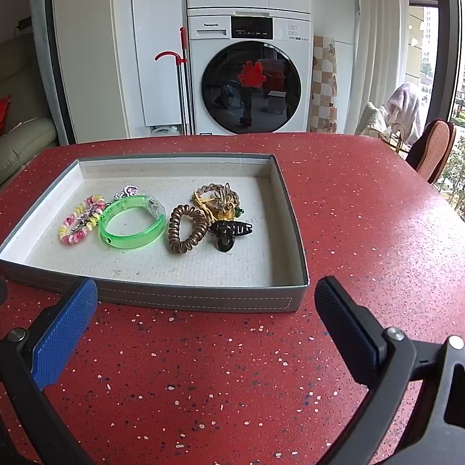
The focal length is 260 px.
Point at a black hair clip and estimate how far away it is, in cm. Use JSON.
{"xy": [227, 230], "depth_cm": 23.8}
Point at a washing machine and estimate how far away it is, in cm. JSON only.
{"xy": [250, 63], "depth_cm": 107.6}
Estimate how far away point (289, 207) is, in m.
0.24
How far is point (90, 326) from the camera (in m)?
0.18
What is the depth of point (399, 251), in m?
0.22
